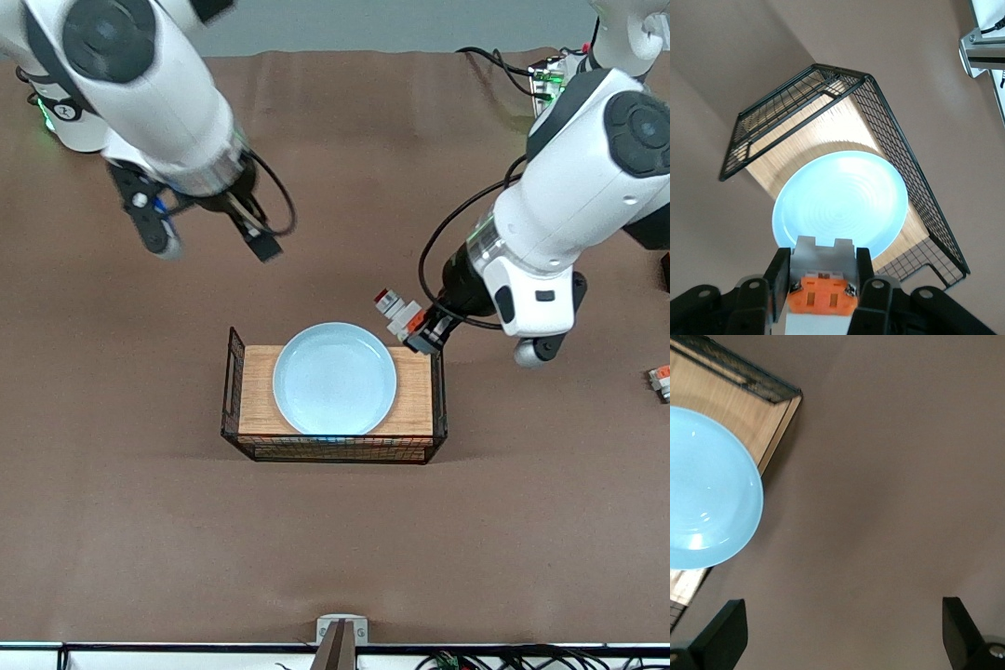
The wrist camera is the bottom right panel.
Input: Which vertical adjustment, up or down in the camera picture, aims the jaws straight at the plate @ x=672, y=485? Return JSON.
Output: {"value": "up"}
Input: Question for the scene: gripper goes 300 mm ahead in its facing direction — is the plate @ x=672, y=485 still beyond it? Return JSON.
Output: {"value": false}
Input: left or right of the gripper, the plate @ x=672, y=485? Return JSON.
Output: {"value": "left"}
